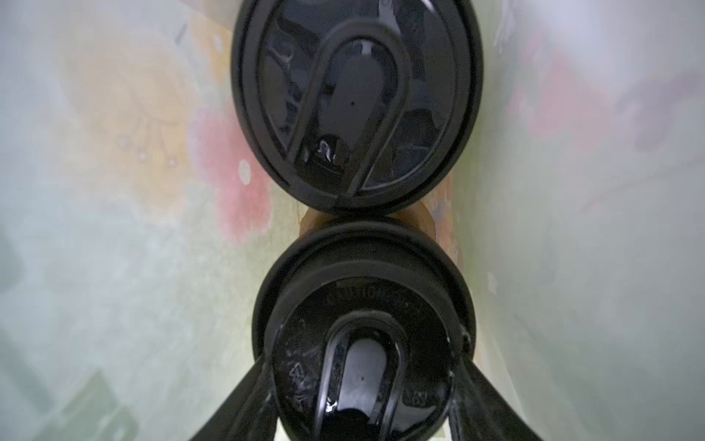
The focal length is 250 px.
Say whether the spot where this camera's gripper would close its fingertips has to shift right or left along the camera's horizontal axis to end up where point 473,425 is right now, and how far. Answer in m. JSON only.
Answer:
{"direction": "right", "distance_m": 0.028}

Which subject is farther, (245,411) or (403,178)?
(403,178)

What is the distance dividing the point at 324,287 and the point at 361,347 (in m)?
0.021

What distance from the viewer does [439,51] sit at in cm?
7.1

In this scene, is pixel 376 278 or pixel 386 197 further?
pixel 386 197

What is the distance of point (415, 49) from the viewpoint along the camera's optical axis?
70mm

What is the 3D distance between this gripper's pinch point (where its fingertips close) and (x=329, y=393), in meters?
0.019

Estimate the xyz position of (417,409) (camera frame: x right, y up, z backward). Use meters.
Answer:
(0.018, -0.060, -0.083)

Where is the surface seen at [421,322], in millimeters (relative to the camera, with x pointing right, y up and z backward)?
(18, -30, -76)

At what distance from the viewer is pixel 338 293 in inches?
2.92

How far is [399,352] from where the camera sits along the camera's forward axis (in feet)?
0.250

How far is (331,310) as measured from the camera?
75mm

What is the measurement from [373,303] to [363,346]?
0.52 inches

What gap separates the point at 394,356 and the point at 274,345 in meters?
0.037

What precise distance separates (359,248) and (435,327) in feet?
0.107

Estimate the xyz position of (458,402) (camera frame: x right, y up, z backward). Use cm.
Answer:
(2.7, -4.9, -6.9)

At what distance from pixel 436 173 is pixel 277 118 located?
5.9 centimetres

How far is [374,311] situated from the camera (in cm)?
7.4

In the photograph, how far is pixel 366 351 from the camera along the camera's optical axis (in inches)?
3.00

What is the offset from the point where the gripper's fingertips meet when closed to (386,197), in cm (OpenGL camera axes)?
(1.0, 5.7, 0.0)

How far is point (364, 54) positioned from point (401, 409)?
0.102 metres

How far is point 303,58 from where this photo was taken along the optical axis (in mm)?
72

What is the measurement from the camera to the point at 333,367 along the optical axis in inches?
3.01
